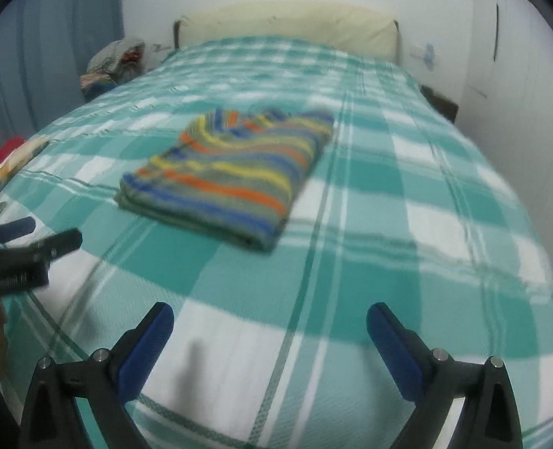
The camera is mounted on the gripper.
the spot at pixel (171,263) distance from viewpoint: 17.0 centimetres.
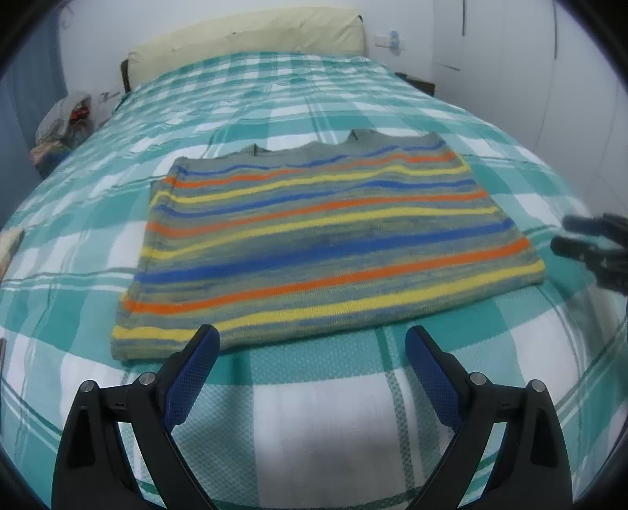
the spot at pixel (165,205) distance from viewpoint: 22.8 centimetres.
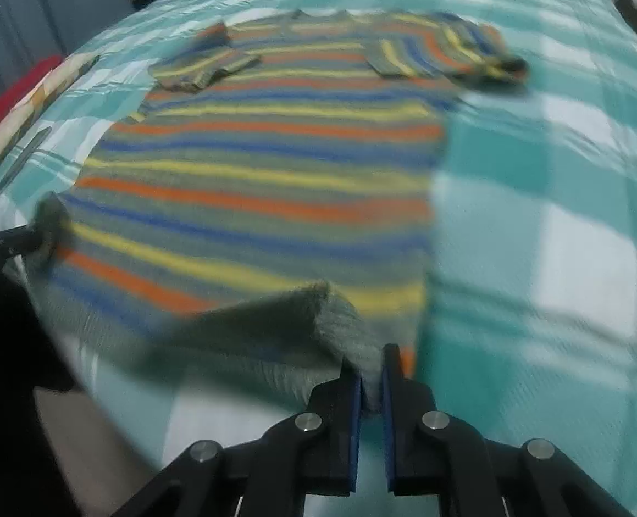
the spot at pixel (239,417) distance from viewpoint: 16.1 centimetres.
